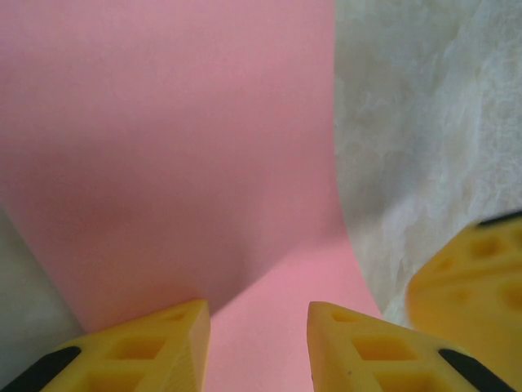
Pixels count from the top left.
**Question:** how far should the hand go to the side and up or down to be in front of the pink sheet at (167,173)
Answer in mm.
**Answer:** left 23, up 42

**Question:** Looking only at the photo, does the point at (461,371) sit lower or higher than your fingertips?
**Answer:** lower

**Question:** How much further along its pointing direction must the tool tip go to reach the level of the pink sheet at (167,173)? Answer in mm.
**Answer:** 7

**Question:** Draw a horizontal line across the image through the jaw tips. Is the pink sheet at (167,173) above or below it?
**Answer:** above

